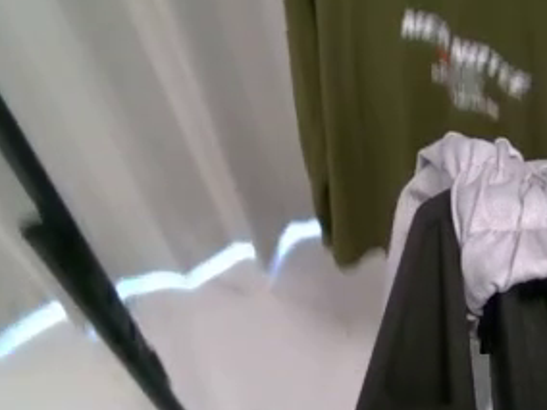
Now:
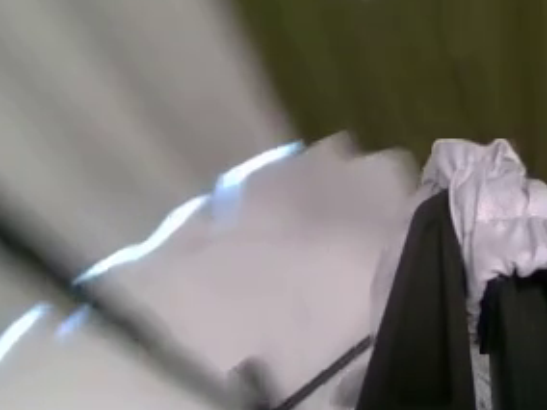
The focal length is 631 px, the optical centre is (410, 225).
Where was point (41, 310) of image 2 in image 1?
[73, 307]
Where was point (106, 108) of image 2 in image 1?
[201, 139]
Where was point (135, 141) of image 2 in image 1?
[216, 176]
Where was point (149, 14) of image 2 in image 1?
[269, 67]
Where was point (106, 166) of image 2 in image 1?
[182, 191]
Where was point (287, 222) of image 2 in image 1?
[332, 295]
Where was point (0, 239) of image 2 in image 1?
[58, 246]
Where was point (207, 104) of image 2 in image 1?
[293, 162]
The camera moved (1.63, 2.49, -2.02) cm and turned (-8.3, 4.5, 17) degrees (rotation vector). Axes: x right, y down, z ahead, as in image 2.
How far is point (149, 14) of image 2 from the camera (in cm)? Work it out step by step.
Match in image 1: (269, 67)
Lens distortion: small
Corrected for the turn = (269, 67) rotated by (8.3, -4.5, -17) degrees = (152, 22)
Shift in y = 22 - 14 = 8 px, too small to triangulate
Depth ~ 116.2 cm
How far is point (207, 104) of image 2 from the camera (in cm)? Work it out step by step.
Match in image 1: (293, 162)
Lens distortion: small
Corrected for the turn = (293, 162) rotated by (8.3, -4.5, -17) degrees = (211, 113)
Shift in y = 113 - 104 = 9 px, too small to triangulate
Depth ~ 136.3 cm
